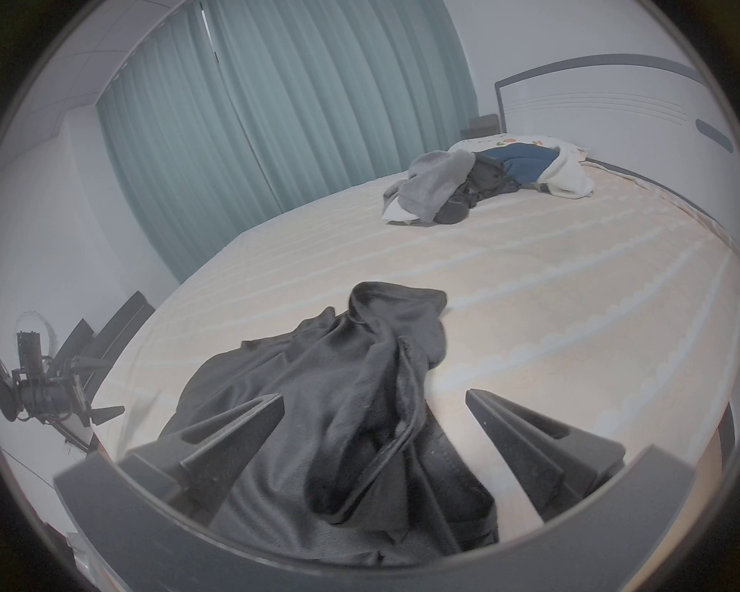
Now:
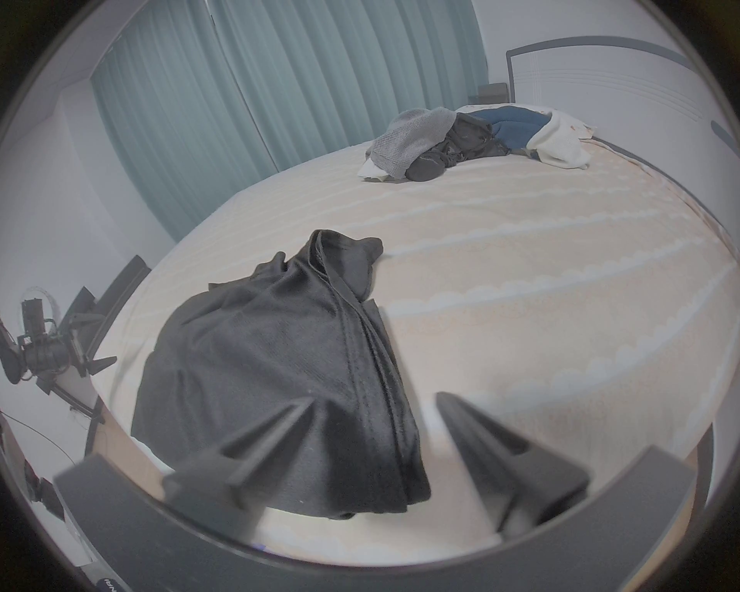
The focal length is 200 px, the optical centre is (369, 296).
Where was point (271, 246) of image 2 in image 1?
[304, 296]
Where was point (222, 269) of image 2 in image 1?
[247, 320]
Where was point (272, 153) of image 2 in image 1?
[274, 188]
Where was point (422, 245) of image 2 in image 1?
[482, 295]
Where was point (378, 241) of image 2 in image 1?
[441, 293]
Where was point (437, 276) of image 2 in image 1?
[508, 328]
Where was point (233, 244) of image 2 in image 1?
[254, 289]
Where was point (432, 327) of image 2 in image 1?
[522, 380]
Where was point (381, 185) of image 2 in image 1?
[410, 228]
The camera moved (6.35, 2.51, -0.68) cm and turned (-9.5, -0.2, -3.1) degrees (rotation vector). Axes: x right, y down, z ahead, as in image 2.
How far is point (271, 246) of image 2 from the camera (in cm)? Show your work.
Same point in image 1: (304, 296)
Lens distortion: too large to triangulate
Depth by eye ~ 29.0 cm
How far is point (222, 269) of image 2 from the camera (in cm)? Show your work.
Same point in image 1: (247, 320)
Lens distortion: too large to triangulate
Depth by eye ~ 30.1 cm
